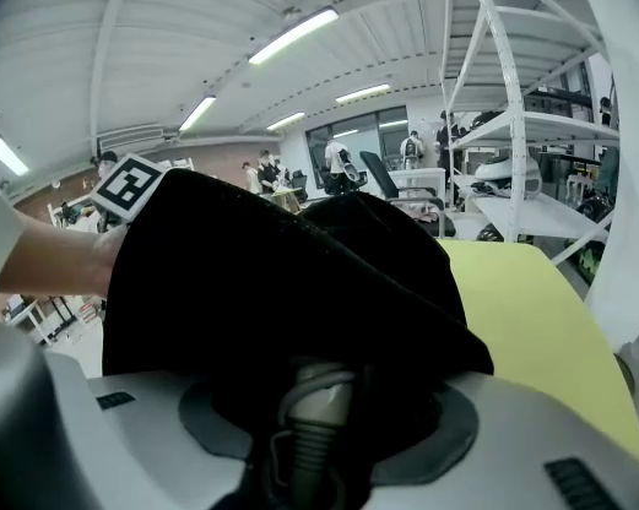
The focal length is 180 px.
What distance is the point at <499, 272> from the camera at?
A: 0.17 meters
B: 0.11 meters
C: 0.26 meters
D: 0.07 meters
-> C
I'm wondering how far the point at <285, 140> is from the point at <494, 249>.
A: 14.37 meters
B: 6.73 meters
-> B
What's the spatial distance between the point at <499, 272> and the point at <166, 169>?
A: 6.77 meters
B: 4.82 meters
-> B
